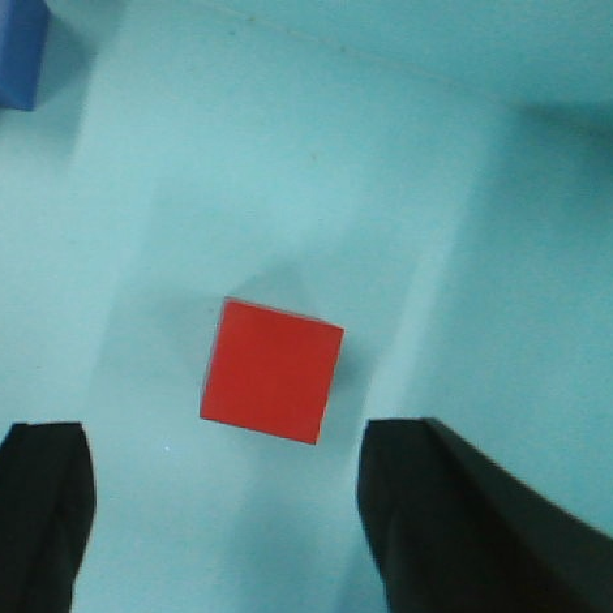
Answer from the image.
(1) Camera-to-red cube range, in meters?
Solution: 0.182 m
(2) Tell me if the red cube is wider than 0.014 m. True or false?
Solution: True
